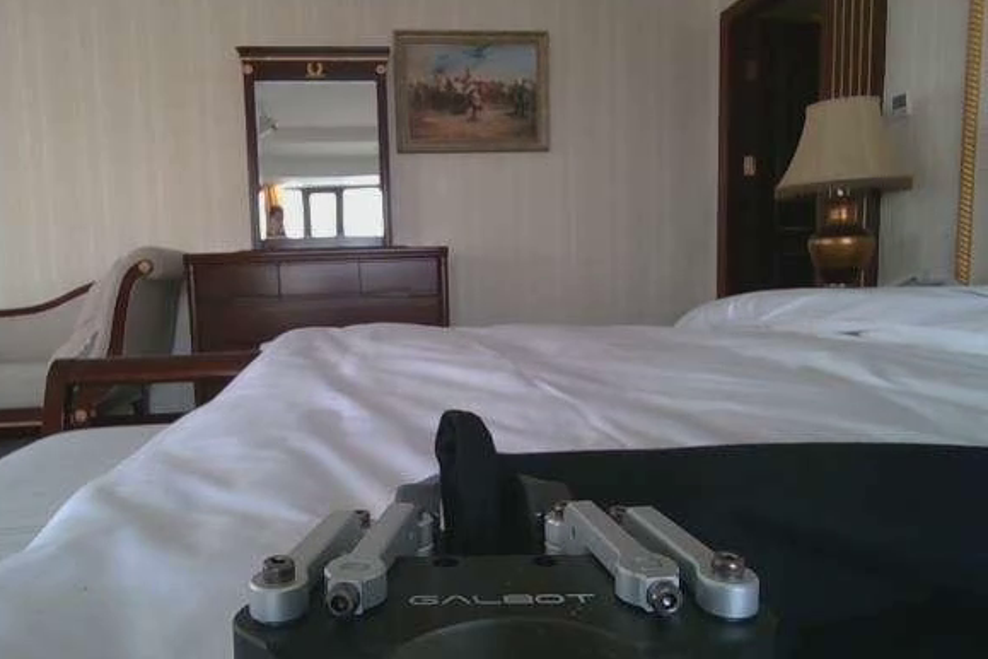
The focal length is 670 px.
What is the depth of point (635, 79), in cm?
360.8
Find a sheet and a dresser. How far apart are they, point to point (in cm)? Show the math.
Sheet: at (91, 637), depth ~ 22.3 cm
Dresser: at (249, 296), depth ~ 299.3 cm
Gap in the image plane ~ 81.7 cm
Depth gap = 299.3 - 22.3 = 277.0 cm
Total distance = sqrt(gap in the image plane**2 + depth gap**2) = sqrt(81.7**2 + 277.0**2) = 288.8 cm
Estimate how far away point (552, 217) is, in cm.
361.9
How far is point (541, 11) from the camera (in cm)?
351.0
